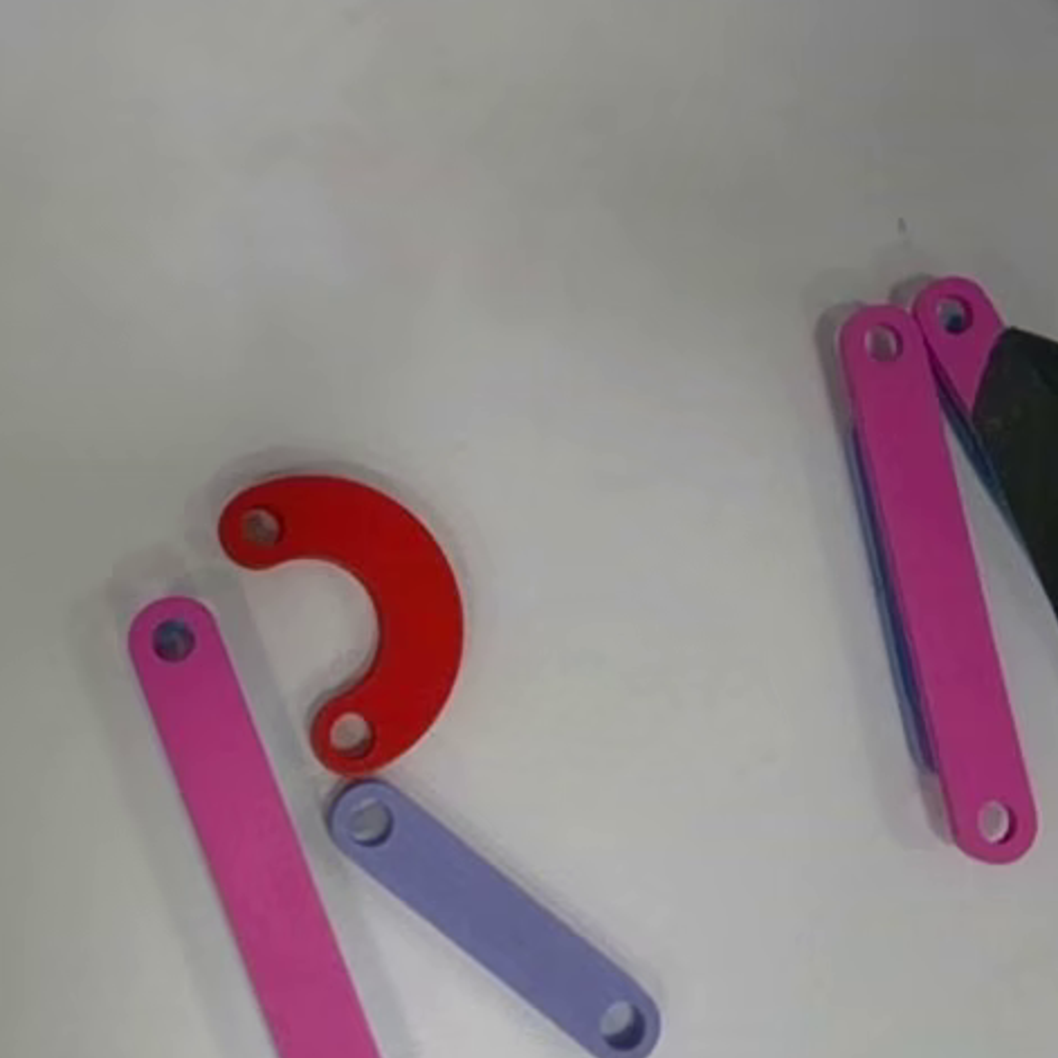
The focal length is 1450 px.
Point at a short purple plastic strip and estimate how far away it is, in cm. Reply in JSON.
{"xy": [472, 904], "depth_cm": 31.8}
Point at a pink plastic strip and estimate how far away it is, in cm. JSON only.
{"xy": [203, 717], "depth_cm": 31.2}
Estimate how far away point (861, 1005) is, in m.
0.33
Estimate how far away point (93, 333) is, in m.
0.33
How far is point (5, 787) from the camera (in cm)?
31.6
